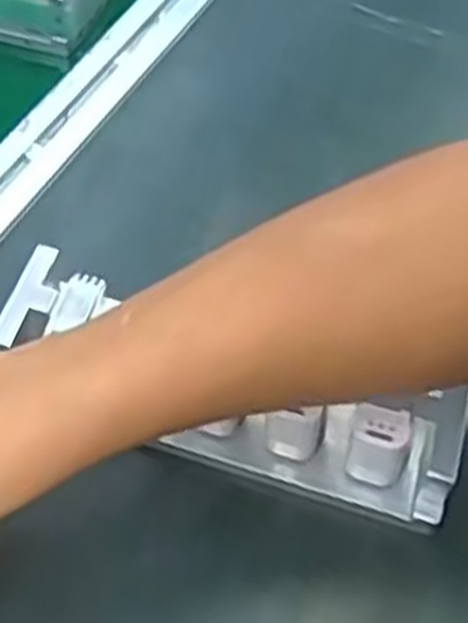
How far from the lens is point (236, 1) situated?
59.0 cm

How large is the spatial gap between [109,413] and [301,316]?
69 mm

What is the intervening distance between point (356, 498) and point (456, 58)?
282mm

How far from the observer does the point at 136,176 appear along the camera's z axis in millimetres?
510

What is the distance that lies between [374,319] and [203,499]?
0.488ft

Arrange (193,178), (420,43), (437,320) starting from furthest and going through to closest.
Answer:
(420,43)
(193,178)
(437,320)

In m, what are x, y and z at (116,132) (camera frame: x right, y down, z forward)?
(-0.065, -0.099, 0.529)

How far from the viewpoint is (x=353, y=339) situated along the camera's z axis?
1.029ft

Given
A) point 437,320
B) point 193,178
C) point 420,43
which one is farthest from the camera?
point 420,43

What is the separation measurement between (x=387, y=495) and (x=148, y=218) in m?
0.178

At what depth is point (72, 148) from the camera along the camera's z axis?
526mm

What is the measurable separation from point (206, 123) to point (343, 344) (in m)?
0.258

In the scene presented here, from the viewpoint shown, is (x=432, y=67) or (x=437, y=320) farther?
(x=432, y=67)

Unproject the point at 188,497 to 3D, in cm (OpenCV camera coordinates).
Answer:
(-2.0, 7.7, 42.7)

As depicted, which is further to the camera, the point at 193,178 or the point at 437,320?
the point at 193,178

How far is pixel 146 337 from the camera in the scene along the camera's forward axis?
322 mm

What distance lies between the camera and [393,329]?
1.032ft

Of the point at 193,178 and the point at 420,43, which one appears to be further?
the point at 420,43

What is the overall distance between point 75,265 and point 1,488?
7.03 inches

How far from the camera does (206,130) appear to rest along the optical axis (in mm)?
538

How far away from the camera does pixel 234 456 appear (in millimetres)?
416

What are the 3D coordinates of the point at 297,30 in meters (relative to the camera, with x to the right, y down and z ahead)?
(0.040, -0.171, 0.581)

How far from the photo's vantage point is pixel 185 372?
31.5 cm
